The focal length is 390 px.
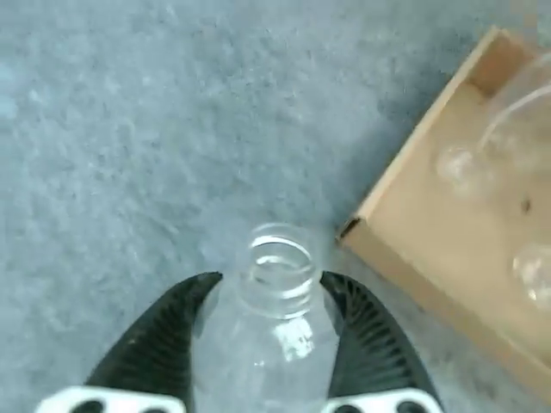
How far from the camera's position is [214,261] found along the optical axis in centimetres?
20.6

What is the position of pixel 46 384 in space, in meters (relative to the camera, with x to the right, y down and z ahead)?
(-0.111, 0.082, 0.179)

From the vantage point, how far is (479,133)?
249 millimetres

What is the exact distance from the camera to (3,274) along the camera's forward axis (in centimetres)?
19.3

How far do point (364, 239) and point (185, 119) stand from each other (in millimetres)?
126

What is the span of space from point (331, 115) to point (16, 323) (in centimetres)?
20.2

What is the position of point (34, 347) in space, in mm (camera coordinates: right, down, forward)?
(-119, 66, 184)

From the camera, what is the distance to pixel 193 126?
0.230 meters

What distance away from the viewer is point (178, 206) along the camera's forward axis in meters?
0.214

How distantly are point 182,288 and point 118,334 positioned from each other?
0.335 ft

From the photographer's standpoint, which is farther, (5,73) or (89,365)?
(5,73)

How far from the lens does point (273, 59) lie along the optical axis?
250mm

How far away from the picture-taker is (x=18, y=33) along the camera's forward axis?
236 mm

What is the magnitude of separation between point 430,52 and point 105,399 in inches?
10.82

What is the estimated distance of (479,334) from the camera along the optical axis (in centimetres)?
18.9

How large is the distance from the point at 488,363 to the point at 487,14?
0.241 m

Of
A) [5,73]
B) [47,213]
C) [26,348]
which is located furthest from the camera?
[5,73]

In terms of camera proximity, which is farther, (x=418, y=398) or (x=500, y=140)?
(x=500, y=140)

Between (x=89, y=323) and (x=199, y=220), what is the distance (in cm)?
7.2

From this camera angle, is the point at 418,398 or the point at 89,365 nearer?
the point at 418,398

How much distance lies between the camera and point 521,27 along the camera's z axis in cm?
28.4

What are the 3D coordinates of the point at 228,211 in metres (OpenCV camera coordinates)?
(-0.032, 0.002, 0.216)

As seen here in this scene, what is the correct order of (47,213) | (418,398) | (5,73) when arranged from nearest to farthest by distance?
(418,398)
(47,213)
(5,73)
